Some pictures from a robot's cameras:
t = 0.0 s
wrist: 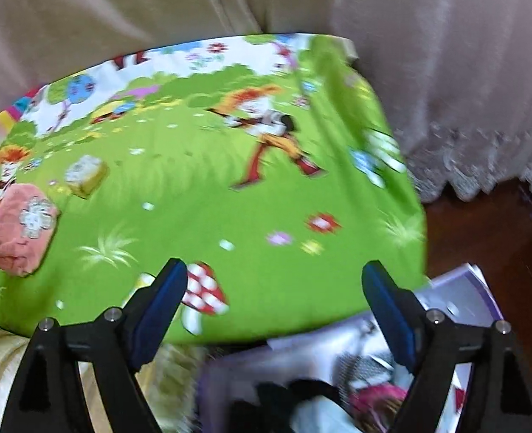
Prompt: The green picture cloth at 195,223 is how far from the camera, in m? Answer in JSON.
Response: {"result_m": 0.293}

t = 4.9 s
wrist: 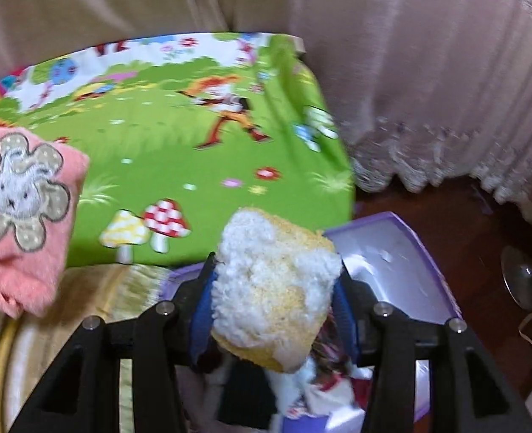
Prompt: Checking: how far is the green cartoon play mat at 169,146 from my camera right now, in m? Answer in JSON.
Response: {"result_m": 0.377}

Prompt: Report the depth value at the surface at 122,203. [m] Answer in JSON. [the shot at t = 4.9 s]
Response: {"result_m": 0.307}

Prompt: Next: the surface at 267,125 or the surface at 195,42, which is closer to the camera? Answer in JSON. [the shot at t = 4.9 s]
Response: {"result": "surface at 267,125"}

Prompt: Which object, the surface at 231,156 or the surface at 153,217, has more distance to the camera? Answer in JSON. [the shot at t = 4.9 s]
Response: {"result": "surface at 231,156"}

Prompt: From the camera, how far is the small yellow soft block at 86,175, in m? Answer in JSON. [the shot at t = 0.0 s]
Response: {"result_m": 0.315}

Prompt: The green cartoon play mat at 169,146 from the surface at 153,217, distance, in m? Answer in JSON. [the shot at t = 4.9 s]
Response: {"result_m": 0.133}

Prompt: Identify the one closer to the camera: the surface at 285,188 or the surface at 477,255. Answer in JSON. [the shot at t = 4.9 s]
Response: {"result": "surface at 285,188"}

